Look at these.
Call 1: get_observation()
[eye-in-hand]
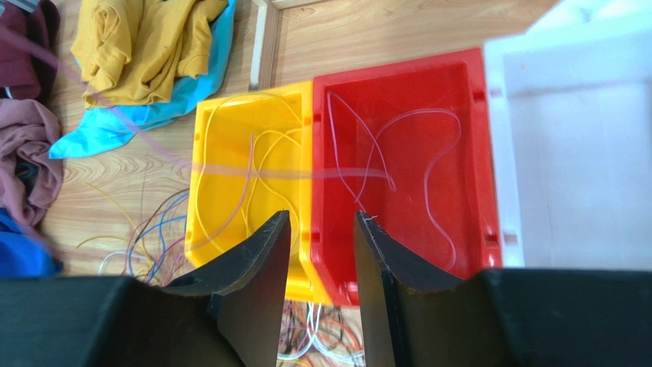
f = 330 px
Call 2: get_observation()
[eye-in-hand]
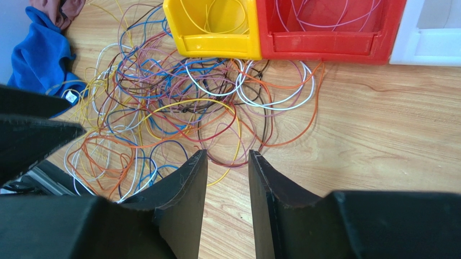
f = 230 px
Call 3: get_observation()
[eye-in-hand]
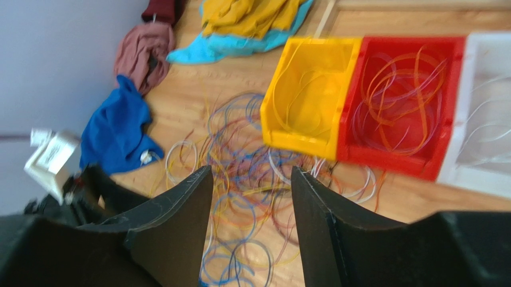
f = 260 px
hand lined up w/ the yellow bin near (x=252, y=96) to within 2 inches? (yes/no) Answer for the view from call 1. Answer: no
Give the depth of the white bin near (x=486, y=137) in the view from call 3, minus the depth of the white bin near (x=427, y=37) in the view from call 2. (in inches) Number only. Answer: 5.8
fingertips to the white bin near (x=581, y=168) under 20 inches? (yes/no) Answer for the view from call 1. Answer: yes
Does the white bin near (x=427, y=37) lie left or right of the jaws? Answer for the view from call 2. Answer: right
